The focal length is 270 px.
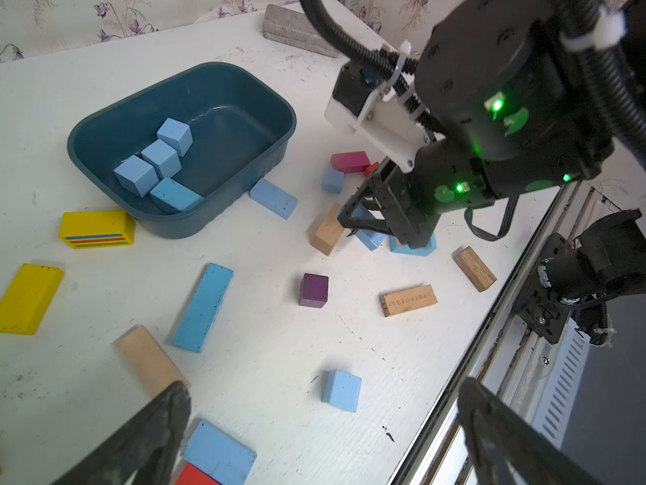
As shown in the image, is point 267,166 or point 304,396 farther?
point 267,166

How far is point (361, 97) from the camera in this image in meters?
0.208

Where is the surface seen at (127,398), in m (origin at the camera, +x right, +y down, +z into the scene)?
(-0.182, 0.136, 0.257)

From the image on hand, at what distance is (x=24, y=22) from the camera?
1.294 feet

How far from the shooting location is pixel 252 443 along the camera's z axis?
10.42 inches

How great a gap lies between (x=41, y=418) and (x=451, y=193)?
38.5cm

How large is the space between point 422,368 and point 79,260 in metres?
0.408

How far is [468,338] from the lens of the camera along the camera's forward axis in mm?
366

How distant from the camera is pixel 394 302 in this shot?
1.137 ft

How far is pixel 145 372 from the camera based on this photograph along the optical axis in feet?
0.845

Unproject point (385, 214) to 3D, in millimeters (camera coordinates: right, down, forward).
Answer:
(54, -23, 237)

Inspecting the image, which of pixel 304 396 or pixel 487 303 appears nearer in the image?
pixel 304 396

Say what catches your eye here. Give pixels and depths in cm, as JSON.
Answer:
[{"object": "blue cube", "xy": [340, 389], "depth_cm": 27.5}]

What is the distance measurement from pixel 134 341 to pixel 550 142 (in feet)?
1.155

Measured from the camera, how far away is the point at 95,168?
0.317 m

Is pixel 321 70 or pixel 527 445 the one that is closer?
pixel 527 445

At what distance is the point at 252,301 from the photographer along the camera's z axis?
321 mm

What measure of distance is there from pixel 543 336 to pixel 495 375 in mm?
103
